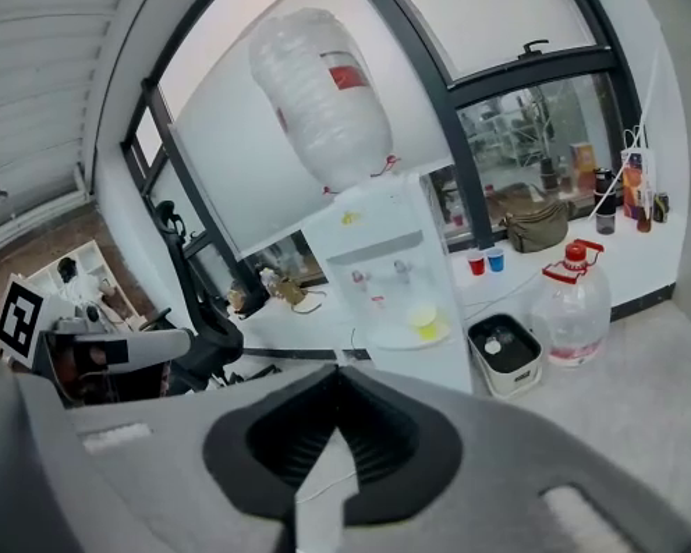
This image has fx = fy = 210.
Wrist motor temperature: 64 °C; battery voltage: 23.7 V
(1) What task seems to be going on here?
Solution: The gripper is facing a water dispenser with cups nearby, perhaps to fetch water, but the exact task isn't clear.
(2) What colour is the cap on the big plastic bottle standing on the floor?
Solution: Red
(3) What's the range from the camera to the blue cup at column 495, row 259? I need it in cm.
Solution: 71.3
(4) What's the distance to pixel column 379, row 222 from the camera position? I need it in cm.
Solution: 43.0
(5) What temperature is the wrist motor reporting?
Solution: 64 °C
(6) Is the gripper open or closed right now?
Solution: It looks closed
